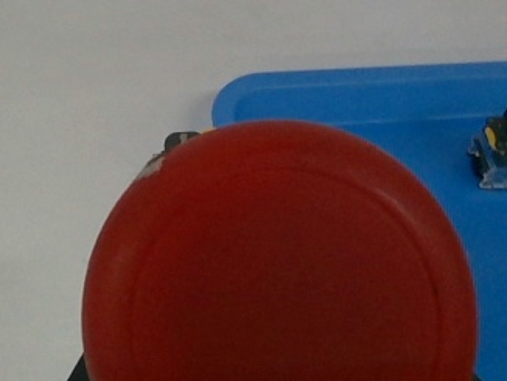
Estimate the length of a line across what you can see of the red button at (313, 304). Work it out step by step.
Real span ≈ 3.9 cm
Endpoints: (83, 304), (476, 304)
Span in pixels = 476 − 83 = 393 px
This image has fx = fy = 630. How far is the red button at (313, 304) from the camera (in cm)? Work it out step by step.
Distance from the camera = focal length × real span ÷ span in pixels = 630 × 3.9 ÷ 393 = 6.3 cm
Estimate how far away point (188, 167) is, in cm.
6.6
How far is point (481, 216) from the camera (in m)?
0.376
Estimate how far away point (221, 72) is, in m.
0.446
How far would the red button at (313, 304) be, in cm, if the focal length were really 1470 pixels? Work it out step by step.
Distance from the camera = focal length × real span ÷ span in pixels = 1470 × 3.9 ÷ 393 = 14.6 cm
